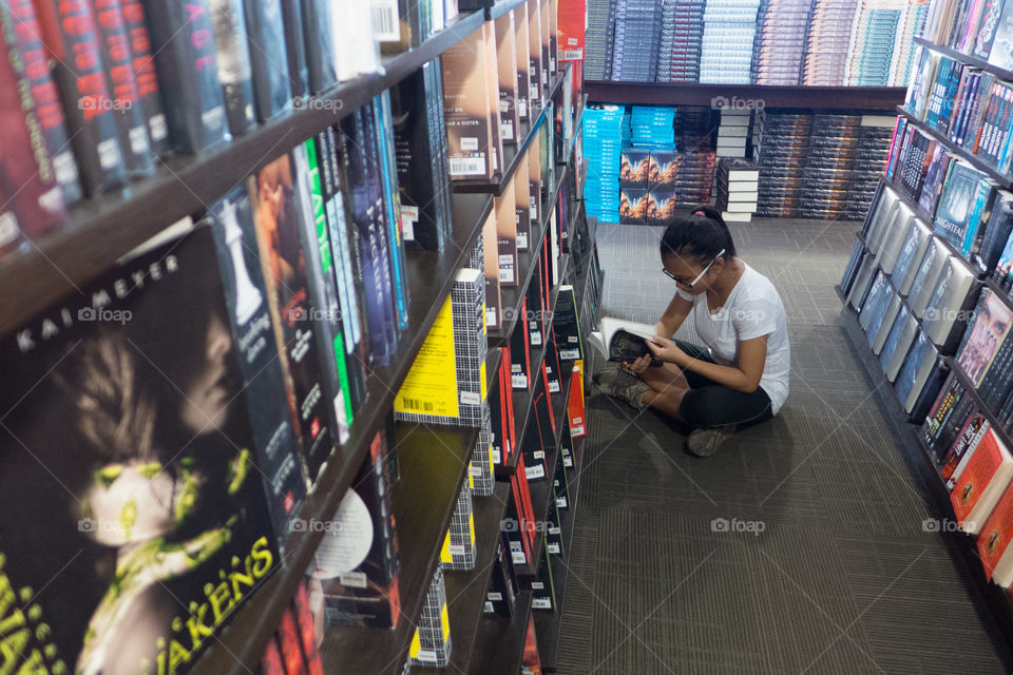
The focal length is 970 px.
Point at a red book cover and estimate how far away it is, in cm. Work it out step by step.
Position in the image: (976, 477)
Opposite edges: (957, 519), (994, 436)
Apparent size = √((994 - 957)² + (519 - 436)²) = 91 px
Real size ≈ 22.0 cm
Depth = focal length × real size / apparent size = 970 × 22.0 / 91 = 234.5 cm
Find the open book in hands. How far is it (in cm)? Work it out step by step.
Position in the image: (623, 340)
Opposite edges: (591, 333), (655, 343)
Apparent size = √((655 - 591)² + (343 - 333)²) = 65 px
Real size ≈ 18.7 cm
Depth = focal length × real size / apparent size = 970 × 18.7 / 65 = 279.1 cm
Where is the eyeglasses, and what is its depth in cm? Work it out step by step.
Position in the image: (698, 276)
Opposite edges: (673, 281), (724, 253)
Apparent size = √((724 - 673)² + (281 - 253)²) = 58 px
Real size ≈ 15.4 cm
Depth = focal length × real size / apparent size = 970 × 15.4 / 58 = 257.6 cm
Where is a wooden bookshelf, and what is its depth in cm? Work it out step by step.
Position in the image: (746, 96)
Opposite edges: (585, 90), (901, 99)
Apparent size = √((901 - 585)² + (99 - 90)²) = 316 px
Real size ≈ 137.8 cm
Depth = focal length × real size / apparent size = 970 × 137.8 / 316 = 423.0 cm
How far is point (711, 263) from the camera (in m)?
2.519
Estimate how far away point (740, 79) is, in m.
4.086
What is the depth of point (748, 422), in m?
2.821
